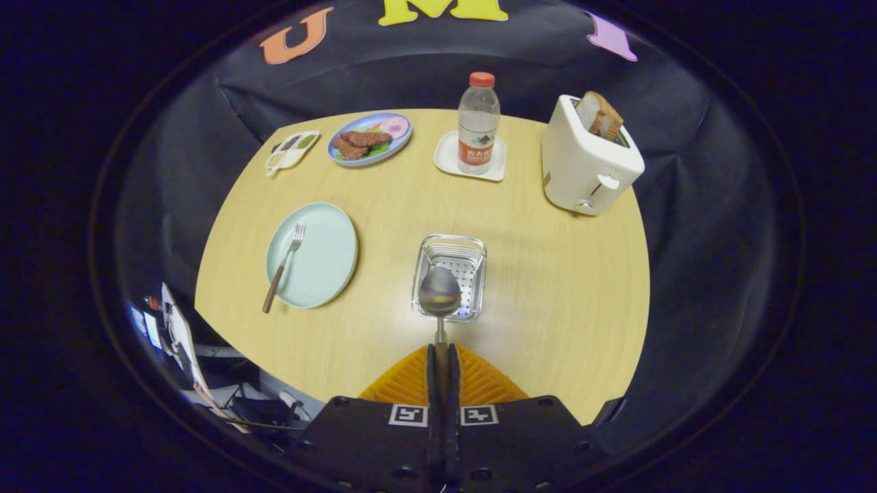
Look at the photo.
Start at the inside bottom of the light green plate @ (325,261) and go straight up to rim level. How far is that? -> 2.3cm
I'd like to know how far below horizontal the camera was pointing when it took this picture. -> 72 deg
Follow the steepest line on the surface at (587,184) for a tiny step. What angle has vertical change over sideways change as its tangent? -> 88 deg
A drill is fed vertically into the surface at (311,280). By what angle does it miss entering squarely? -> 4 deg
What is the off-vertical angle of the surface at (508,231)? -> 90 deg
